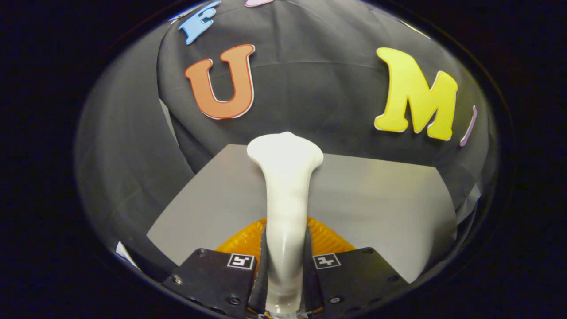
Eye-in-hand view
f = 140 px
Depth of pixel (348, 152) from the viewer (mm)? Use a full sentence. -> The range from the camera to pixel (348, 152) is 451 mm.
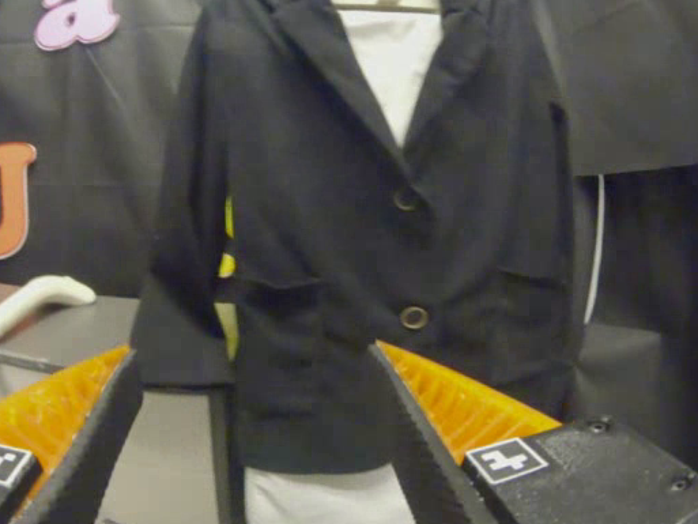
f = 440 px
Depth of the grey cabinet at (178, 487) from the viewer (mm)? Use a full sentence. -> The range from the camera to the grey cabinet at (178, 487) is 470 mm.
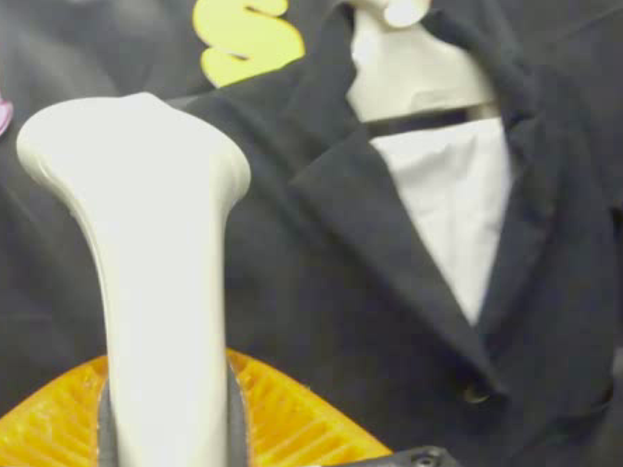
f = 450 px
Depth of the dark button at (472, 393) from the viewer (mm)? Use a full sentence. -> The range from the camera to the dark button at (472, 393) is 322 mm.
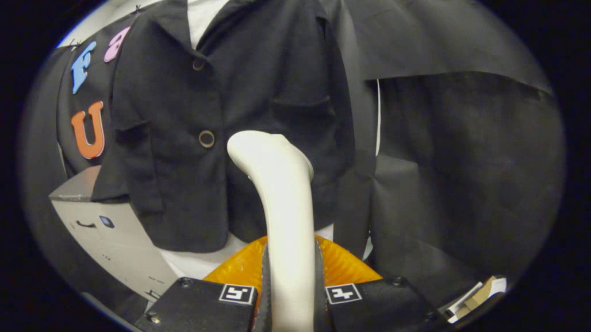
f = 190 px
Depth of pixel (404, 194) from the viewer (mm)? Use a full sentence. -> The range from the camera to pixel (404, 194) is 719 mm.
